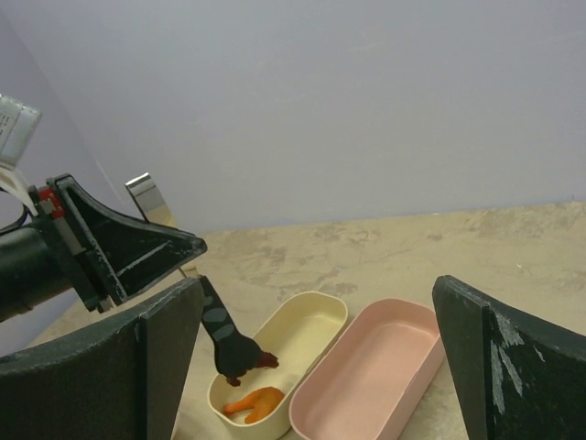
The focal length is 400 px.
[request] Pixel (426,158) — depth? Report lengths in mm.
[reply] 616 mm
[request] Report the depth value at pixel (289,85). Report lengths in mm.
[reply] 646 mm
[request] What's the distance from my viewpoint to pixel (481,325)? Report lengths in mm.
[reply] 104 mm
